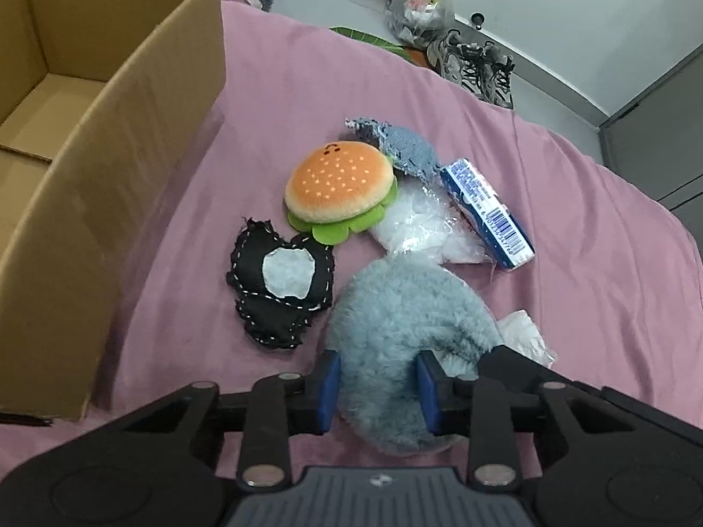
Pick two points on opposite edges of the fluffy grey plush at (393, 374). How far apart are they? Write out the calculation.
Physical size ≈ 7.5 cm
Edges: (362, 438), (445, 269)
Apparent size = √((445 - 362)² + (438 - 269)²) = 188 px
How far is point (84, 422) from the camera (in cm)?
13.5
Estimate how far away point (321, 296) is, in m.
0.19
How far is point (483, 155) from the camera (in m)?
0.28
